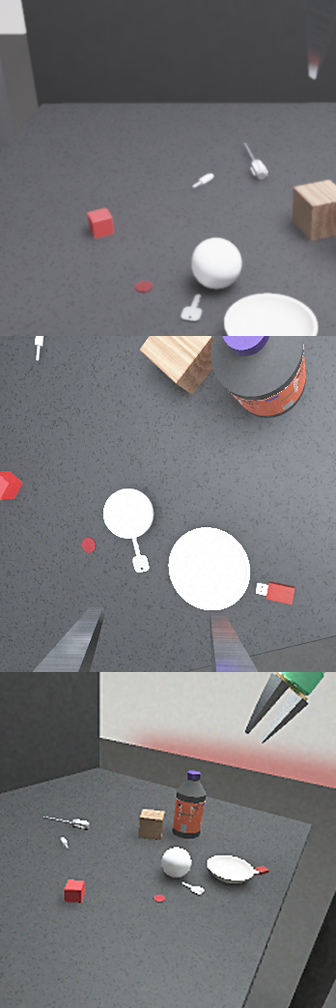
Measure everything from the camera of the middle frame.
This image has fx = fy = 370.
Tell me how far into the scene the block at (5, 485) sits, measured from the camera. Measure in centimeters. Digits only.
48.7

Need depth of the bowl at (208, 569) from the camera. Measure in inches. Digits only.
16.4

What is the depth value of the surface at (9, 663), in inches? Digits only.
21.4

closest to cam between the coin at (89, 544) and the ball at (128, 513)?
ball

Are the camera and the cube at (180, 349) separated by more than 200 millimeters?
Yes.

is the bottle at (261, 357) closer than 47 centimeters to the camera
Yes.

